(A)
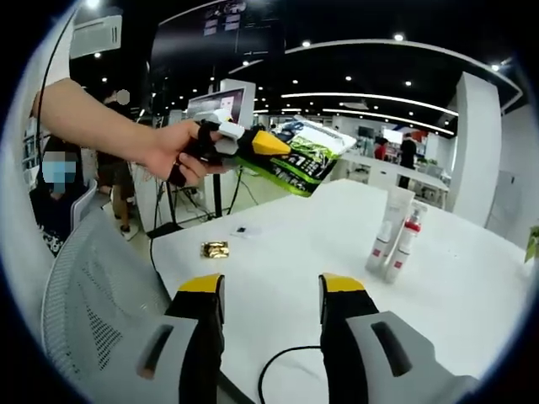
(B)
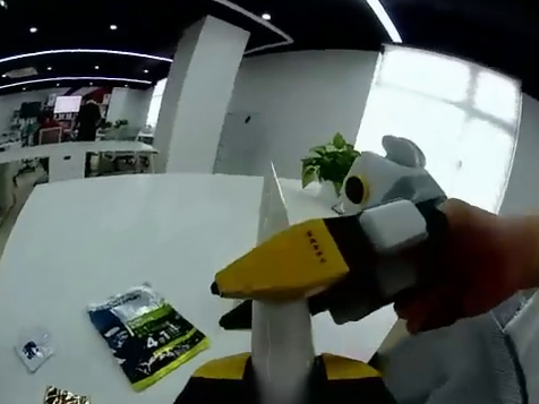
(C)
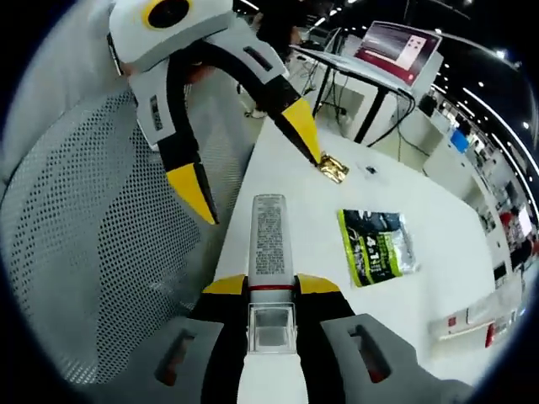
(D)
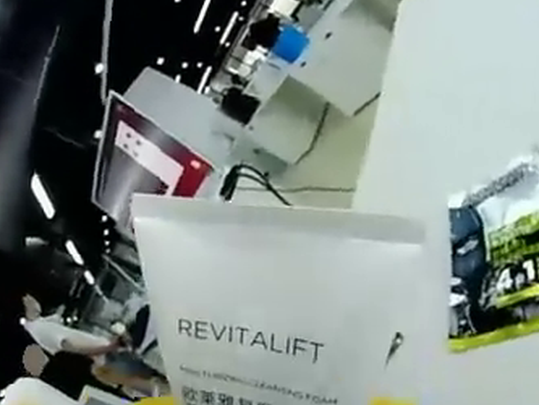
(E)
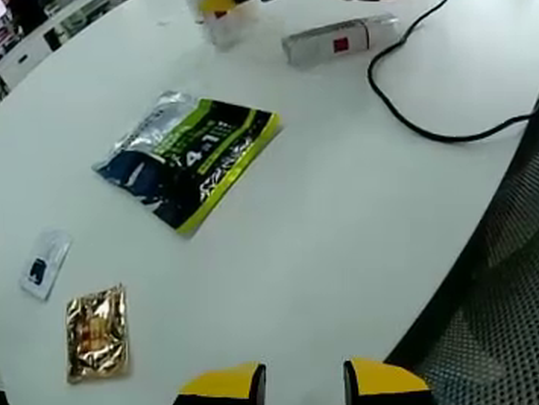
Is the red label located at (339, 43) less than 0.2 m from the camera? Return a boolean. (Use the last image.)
False
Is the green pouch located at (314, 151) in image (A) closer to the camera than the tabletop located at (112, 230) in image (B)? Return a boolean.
True
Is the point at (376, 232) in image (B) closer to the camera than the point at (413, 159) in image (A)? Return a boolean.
True
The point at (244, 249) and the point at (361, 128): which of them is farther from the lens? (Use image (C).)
The point at (361, 128).
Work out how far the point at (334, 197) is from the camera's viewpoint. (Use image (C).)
0.265 m.
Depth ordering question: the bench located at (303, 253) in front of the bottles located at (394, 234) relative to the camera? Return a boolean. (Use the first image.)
False
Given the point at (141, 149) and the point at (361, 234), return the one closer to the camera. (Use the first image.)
The point at (141, 149).
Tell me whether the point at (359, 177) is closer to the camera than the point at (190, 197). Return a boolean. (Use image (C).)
False
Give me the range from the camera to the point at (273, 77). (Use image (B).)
3.226 m.
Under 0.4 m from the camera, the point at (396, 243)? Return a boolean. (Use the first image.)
True
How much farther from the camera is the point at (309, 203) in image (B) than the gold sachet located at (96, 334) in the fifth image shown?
0.951 m.
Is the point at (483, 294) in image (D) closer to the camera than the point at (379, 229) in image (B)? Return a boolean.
False
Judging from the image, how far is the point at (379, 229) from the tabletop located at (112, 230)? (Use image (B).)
0.566 m.
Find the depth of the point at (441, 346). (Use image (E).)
0.135 m.
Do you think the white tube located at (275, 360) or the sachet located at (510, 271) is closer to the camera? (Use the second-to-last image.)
The white tube.
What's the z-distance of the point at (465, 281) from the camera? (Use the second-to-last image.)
0.245 m.
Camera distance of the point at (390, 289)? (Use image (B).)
0.102 m.
